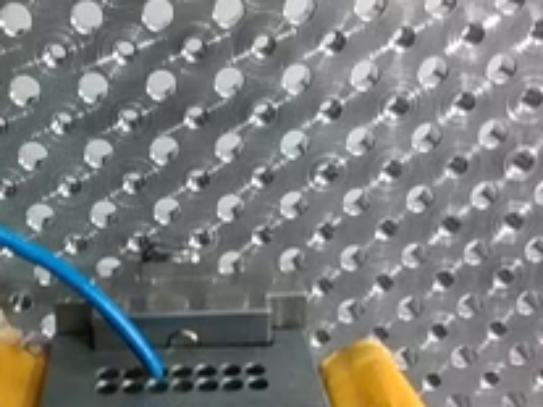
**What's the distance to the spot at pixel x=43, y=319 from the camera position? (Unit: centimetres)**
25.5 cm

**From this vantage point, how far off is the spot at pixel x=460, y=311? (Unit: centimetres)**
27.7 cm

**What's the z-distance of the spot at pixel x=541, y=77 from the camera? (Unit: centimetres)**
24.9 cm

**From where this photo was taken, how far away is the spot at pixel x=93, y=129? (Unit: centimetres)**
23.4 cm

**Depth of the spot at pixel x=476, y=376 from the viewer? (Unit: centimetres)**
28.7 cm

